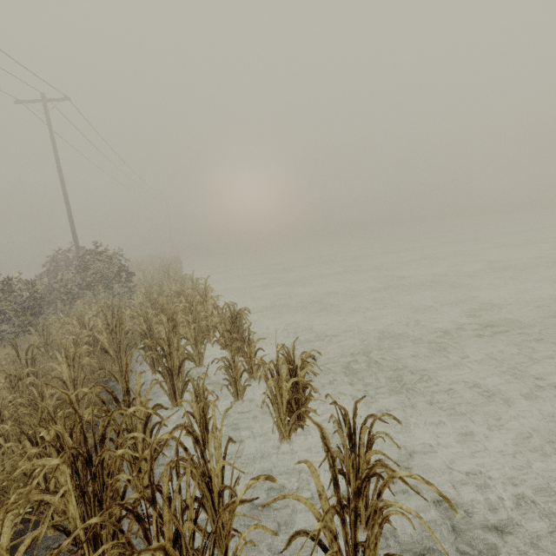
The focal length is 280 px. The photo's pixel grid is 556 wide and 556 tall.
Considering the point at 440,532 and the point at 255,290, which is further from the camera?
the point at 255,290

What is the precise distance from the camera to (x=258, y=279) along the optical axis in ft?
63.1

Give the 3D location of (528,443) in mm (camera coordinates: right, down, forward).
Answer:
(3309, 2185, 3670)

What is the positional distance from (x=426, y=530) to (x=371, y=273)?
13.8 m

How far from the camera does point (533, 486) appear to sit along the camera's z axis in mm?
3119

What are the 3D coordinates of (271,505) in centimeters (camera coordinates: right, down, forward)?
(-8, 271, 331)

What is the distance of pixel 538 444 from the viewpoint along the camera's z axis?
3.64 metres

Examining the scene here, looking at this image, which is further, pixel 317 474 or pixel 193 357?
pixel 193 357

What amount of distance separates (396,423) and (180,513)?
3391 mm

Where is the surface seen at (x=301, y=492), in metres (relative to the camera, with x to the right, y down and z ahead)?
(0.28, 2.64, 3.43)

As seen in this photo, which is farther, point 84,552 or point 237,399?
point 237,399

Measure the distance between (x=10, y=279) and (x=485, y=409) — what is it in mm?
13802

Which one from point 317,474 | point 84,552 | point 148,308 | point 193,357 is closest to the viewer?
point 317,474

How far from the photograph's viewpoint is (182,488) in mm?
3654

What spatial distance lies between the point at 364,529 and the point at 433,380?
329 centimetres

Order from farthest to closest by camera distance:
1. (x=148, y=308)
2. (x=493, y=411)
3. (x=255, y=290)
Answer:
(x=255, y=290) > (x=148, y=308) > (x=493, y=411)

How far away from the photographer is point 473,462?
11.5 ft

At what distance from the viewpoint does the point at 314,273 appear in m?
18.3

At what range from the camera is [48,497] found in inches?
87.1

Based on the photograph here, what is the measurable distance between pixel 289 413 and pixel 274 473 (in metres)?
0.81

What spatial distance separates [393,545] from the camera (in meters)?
2.75
